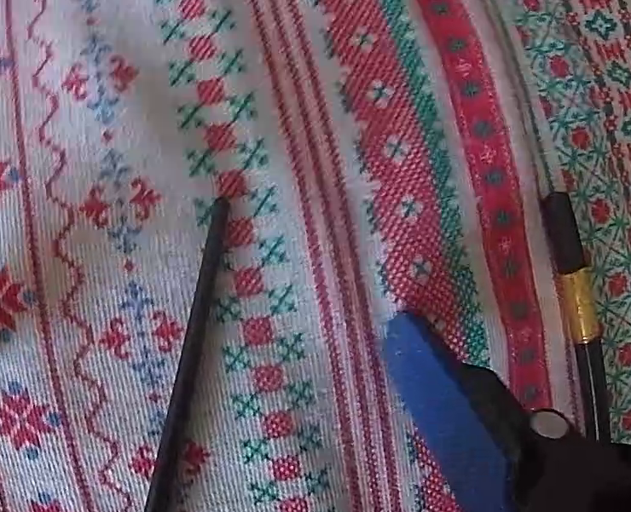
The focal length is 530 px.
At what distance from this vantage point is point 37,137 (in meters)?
0.109

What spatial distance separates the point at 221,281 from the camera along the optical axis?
11.9 centimetres

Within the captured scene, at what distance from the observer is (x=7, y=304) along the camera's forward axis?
10.5cm

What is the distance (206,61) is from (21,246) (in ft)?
0.207

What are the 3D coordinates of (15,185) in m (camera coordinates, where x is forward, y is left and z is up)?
(0.107, 0.069, 0.015)

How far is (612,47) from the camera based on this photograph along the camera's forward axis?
0.509 ft

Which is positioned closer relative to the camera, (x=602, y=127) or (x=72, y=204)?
(x=72, y=204)

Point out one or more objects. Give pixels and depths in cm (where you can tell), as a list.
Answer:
- gold band [570,289]
- patterned tablecloth [353,42]: 13.0 cm
- thin black chopstick [182,383]: 11.4 cm

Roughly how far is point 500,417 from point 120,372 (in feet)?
0.266

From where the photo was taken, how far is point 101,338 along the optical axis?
0.112m

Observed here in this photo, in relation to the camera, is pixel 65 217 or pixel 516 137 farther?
pixel 516 137

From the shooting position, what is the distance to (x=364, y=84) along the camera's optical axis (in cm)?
13.0

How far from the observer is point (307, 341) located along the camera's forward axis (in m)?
0.123

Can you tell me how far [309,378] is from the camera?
123 millimetres

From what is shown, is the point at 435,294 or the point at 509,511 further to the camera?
the point at 435,294

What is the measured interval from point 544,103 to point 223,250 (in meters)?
0.103

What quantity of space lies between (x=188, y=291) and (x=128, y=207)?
0.024 metres

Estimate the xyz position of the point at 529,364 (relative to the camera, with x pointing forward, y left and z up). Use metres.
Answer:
(0.138, -0.061, -0.032)
